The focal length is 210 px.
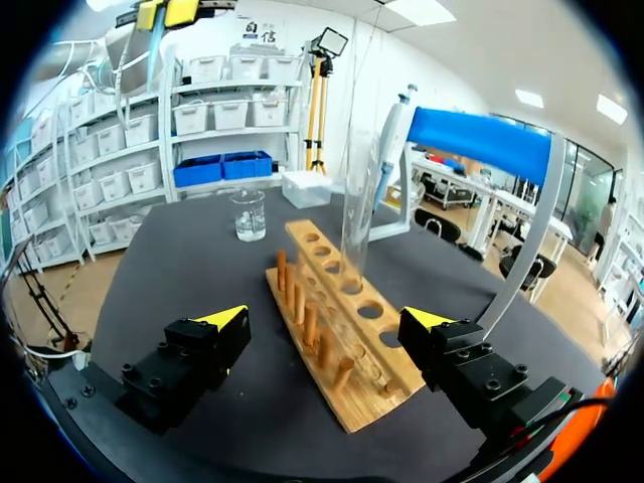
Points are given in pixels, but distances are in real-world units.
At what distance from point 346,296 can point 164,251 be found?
1.236 feet

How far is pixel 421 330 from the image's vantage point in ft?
0.266

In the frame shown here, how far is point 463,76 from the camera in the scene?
2.691 m

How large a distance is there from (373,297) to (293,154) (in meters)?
2.227

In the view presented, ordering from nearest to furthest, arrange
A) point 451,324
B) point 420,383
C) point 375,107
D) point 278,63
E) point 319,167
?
point 451,324
point 420,383
point 278,63
point 319,167
point 375,107

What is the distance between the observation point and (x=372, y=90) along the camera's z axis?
230.8 cm

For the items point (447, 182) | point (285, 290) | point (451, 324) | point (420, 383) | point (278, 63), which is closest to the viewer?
point (451, 324)

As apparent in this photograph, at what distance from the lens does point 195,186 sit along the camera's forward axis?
4.773ft

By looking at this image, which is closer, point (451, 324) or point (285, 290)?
point (451, 324)

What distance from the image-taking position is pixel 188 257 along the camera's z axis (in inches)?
12.89

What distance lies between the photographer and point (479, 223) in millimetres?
1458

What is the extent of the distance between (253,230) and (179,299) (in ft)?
0.616

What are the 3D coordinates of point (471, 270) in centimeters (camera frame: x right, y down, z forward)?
(28.8, 7.0, 34.6)

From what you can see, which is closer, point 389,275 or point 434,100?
point 389,275

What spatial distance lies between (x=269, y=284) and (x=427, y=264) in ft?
0.914

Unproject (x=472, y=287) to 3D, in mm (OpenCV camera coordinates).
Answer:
(259, 93, 303)

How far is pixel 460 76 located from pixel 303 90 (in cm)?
381.3

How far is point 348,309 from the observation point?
0.523 ft

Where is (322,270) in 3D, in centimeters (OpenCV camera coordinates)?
(-0.4, 3.4, 20.1)

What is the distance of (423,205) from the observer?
2.974 m

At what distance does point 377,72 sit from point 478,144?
292.2cm

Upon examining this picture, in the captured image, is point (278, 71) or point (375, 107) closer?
point (278, 71)

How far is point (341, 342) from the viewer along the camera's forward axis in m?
0.200
